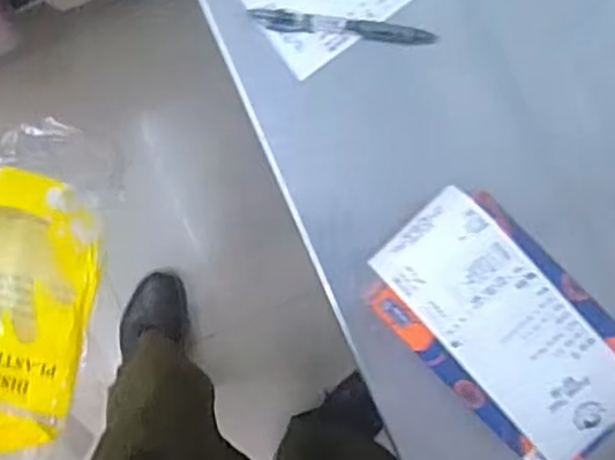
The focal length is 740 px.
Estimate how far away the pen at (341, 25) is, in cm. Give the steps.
Edges: (252, 18), (436, 36)
Physical size across the view ~ 13.6 cm
Apparent size = sqrt((436 - 252)**2 + (36 - 18)**2) = 185 px
Depth = focal length * physical size / apparent size = 740 * 13.6 / 185 = 54.4 cm
